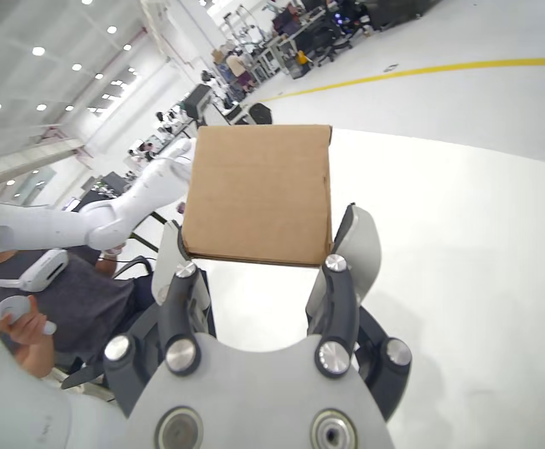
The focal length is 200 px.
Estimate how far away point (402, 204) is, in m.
0.349
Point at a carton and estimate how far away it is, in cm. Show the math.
Location: (259, 191)
Edges: (187, 196), (330, 196)
Size in the image = 330 − 187 = 143 px
True size ≈ 8.0 cm
Depth = focal length × true size / size in the image = 200 × 8.0 / 143 = 11.2 cm
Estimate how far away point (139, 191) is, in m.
0.498
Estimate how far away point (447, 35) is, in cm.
178.3
